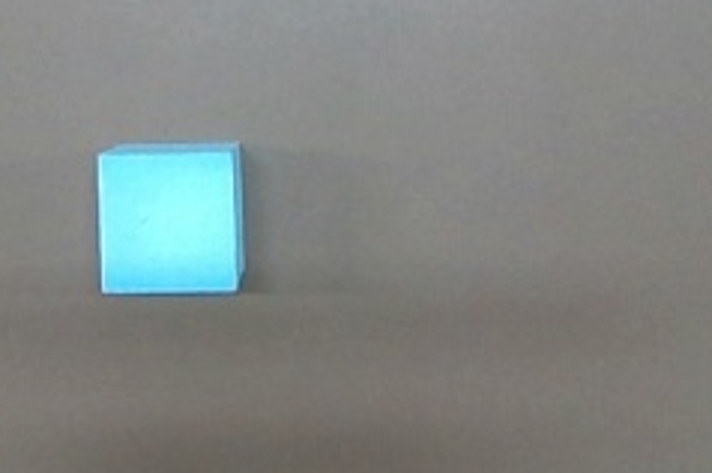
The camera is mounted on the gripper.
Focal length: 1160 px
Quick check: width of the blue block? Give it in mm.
roughly 60 mm

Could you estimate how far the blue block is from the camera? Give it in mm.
roughly 494 mm

